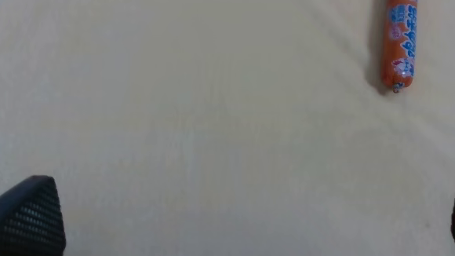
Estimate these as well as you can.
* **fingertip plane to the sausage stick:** 32.5 centimetres
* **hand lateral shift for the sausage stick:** 14.4 centimetres to the right
